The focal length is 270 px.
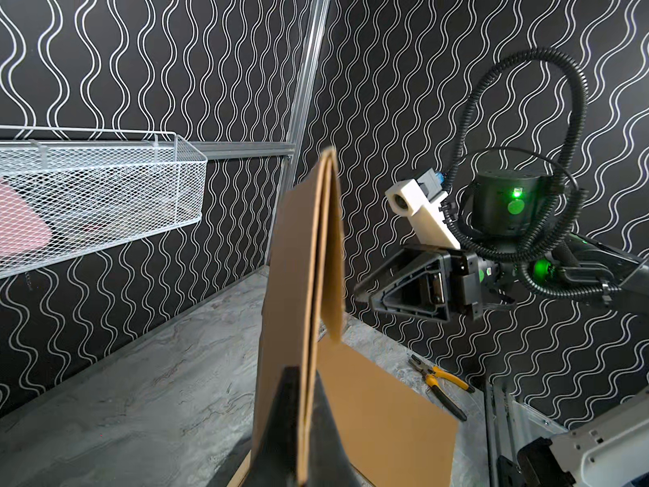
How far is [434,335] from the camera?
81.6 cm

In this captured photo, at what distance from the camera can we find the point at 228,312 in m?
0.726

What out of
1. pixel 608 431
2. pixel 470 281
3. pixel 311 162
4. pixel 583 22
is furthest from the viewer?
pixel 311 162

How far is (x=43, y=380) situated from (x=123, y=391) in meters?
0.132

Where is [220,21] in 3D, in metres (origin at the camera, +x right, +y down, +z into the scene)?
(-0.210, -0.416, 0.511)

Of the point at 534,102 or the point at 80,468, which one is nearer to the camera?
the point at 80,468

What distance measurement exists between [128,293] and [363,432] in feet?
1.797

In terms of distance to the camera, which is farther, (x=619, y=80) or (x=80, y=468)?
(x=619, y=80)

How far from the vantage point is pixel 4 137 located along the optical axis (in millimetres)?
306

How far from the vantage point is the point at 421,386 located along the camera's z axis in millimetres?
708

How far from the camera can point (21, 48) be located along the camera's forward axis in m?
0.295

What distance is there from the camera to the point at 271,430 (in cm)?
6.8

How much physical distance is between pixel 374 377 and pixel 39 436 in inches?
24.55

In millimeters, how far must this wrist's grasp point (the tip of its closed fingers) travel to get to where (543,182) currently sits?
310

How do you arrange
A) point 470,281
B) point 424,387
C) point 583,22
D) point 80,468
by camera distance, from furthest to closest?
point 424,387 > point 583,22 > point 80,468 > point 470,281

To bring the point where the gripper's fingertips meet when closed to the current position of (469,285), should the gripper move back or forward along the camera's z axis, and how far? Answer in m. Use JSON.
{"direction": "forward", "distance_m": 0.183}

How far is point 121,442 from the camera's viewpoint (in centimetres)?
42.2

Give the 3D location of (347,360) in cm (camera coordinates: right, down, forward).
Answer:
(5.4, 27.3, 70.6)

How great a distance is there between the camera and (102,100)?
38.8 centimetres

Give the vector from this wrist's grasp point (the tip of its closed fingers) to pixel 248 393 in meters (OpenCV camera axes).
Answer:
(-0.149, 0.237, 0.458)

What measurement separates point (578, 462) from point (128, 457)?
0.660m

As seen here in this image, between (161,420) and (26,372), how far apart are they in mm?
232

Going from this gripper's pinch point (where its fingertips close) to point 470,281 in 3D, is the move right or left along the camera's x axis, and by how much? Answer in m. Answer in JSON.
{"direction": "right", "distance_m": 0.148}

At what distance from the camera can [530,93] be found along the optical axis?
1.878ft

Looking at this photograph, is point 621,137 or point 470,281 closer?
point 470,281

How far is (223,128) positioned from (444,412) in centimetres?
79.7

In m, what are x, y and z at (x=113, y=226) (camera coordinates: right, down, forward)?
(-0.281, -0.021, 0.340)
